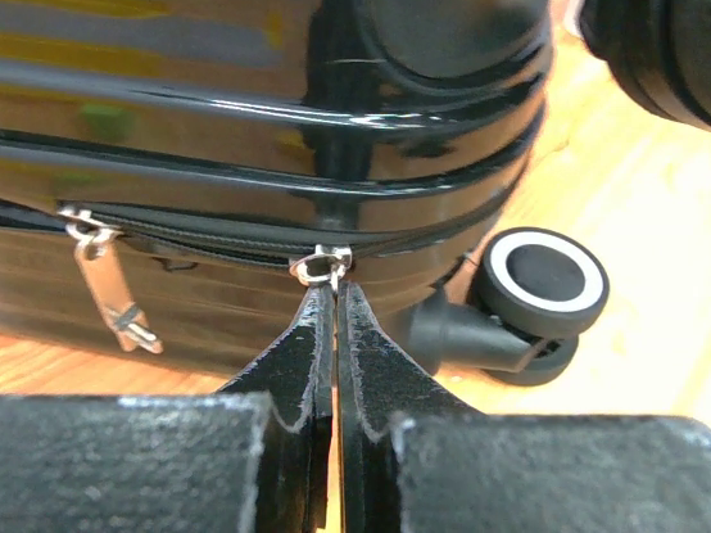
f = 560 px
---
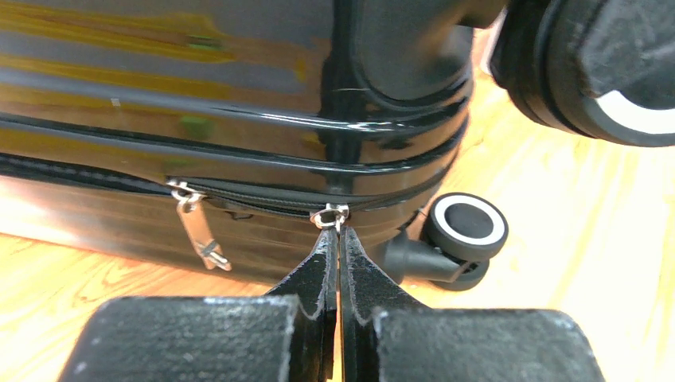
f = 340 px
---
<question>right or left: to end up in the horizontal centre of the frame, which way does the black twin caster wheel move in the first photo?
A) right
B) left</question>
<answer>B</answer>
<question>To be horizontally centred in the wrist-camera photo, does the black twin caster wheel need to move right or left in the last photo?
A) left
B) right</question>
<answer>A</answer>
